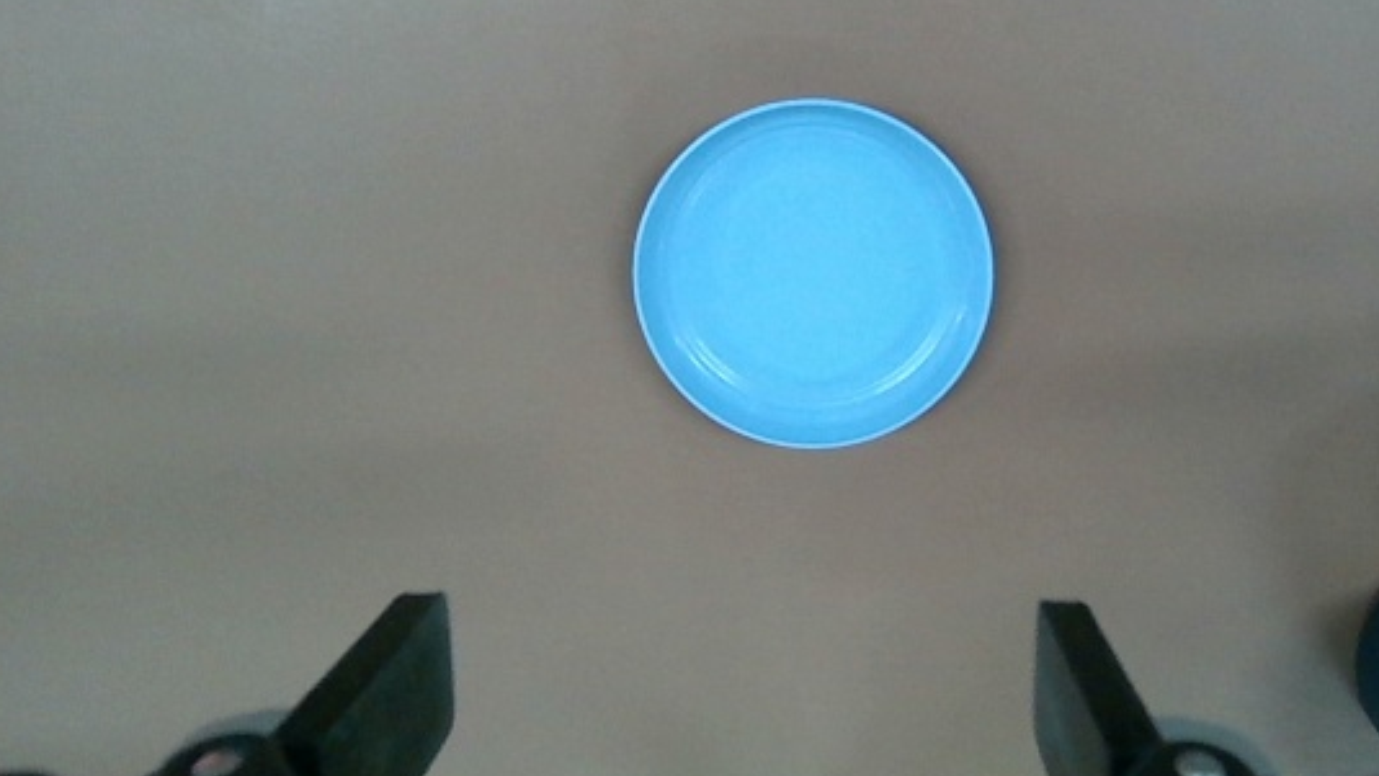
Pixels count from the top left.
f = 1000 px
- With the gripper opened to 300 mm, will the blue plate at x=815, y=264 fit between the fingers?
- yes
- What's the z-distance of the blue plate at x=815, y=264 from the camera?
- 568 mm, roughly.
